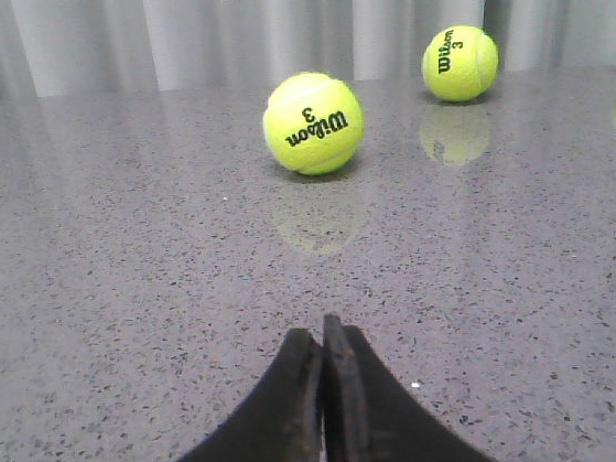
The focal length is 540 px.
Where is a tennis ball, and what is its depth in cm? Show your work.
Position in the image: (313, 116)
Endpoints: (262, 124), (363, 124)
Size in the image = 363 - 262 = 101 px
Physical size ≈ 6.7 cm
Distance = focal length * physical size / size in the image = 540 * 6.7 / 101 = 35.8 cm
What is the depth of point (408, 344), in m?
0.216
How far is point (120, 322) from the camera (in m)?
0.242
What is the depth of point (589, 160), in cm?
37.0
